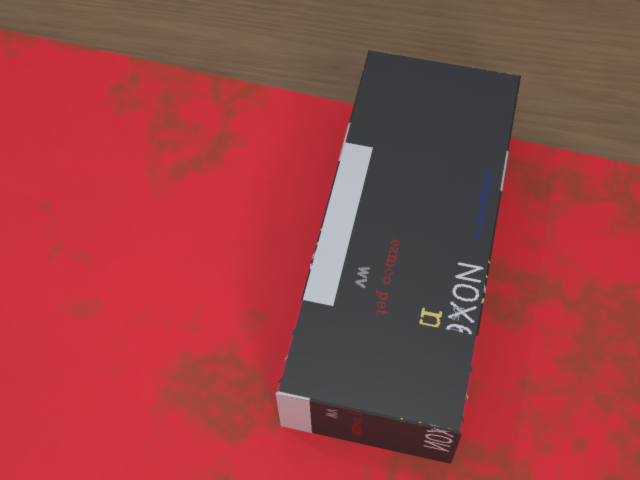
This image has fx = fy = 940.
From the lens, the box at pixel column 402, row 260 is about 365 millimeters away.
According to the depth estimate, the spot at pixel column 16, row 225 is 420 millimeters from the camera.
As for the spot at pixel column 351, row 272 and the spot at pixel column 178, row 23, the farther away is the spot at pixel column 178, row 23.
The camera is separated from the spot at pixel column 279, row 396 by 342 millimeters.
